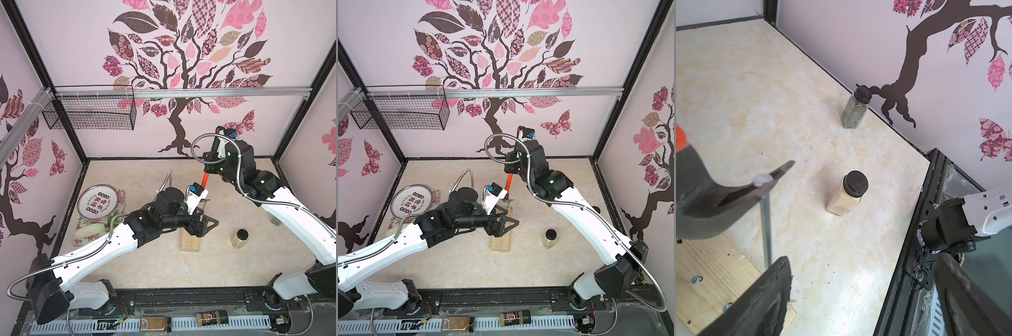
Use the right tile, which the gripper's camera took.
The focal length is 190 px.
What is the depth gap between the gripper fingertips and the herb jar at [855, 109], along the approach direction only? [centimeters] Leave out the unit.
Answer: 41.6
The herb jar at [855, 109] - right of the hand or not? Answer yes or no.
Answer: no
